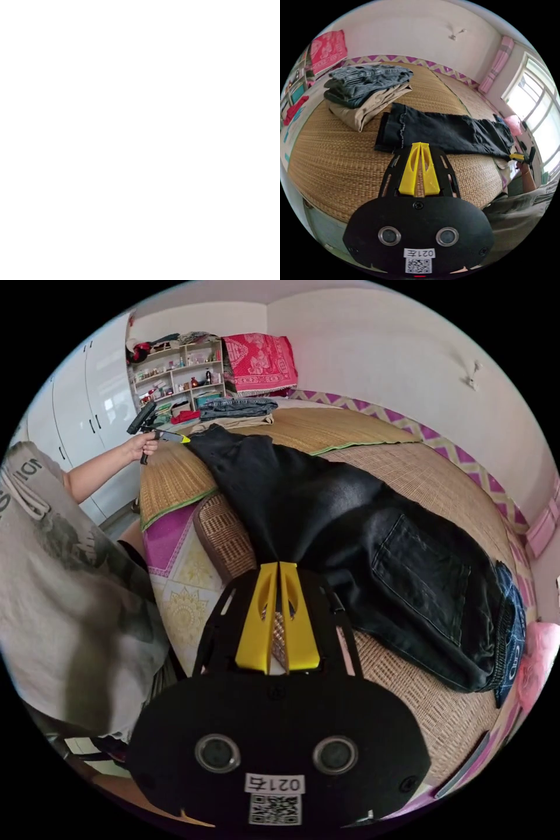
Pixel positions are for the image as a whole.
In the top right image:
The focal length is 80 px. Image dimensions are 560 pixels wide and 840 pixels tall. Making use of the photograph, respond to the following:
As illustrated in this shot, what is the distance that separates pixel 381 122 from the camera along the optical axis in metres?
0.336

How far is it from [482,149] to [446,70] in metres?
2.674

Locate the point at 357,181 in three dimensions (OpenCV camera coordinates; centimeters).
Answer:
(-19.7, 12.1, 19.5)

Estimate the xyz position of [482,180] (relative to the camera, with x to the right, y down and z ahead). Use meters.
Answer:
(0.298, 0.182, 0.304)

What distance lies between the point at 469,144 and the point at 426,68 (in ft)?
7.494

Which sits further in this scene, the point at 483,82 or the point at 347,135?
the point at 483,82

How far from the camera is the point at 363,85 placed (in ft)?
0.869

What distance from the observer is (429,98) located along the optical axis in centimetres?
56.8

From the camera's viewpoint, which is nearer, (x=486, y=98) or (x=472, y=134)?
(x=472, y=134)

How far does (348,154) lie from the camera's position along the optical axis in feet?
0.752

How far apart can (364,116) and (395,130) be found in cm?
15.9

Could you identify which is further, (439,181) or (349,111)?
(349,111)

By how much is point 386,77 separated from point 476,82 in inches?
132.03

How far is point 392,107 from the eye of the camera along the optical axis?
385 mm

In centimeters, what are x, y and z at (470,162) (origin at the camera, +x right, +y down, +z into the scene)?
(24.0, 9.6, 34.4)

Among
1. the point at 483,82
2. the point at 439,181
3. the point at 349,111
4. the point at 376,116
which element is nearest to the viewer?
the point at 439,181

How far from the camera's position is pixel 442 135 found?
37.1 centimetres

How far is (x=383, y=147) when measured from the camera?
27.7 centimetres

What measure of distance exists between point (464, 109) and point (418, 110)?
0.520m

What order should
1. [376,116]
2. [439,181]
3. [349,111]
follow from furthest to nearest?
[376,116] > [349,111] > [439,181]

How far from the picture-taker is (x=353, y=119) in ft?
0.803

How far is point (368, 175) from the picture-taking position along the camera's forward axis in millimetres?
217

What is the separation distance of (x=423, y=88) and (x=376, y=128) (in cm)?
60.8
